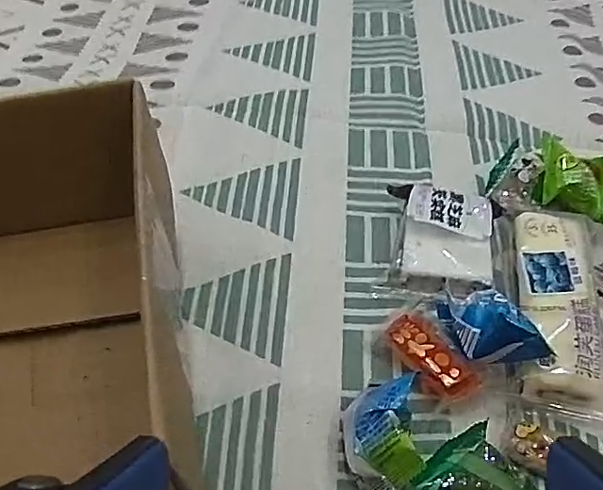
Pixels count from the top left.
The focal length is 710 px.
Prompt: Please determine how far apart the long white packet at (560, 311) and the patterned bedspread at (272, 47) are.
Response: 30.8 cm

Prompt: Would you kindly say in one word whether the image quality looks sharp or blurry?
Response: Blurry

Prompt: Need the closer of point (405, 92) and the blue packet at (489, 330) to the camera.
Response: The blue packet at (489, 330)

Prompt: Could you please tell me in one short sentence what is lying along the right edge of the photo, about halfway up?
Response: It is a long, pale packaged snack in a clear wrapper.

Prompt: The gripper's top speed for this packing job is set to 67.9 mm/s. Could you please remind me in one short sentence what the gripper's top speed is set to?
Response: The gripper's top speed is set to 67.9 mm/s.

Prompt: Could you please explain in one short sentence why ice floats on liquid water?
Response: Ice floats because it is less dense than liquid water.

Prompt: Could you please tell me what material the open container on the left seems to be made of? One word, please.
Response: Cardboard

